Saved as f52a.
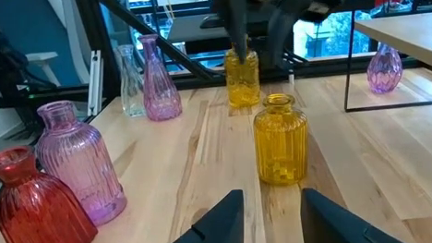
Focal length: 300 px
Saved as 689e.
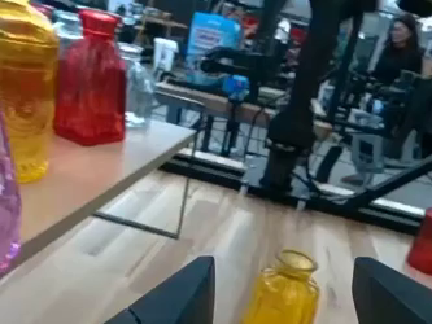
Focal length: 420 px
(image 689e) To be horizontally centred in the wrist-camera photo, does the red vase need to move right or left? right
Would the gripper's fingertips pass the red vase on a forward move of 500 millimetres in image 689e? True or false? true
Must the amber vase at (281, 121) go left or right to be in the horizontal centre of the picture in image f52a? left
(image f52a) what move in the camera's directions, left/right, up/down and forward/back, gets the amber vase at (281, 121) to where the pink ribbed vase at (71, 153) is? left 204 millimetres, down 33 millimetres and back 35 millimetres
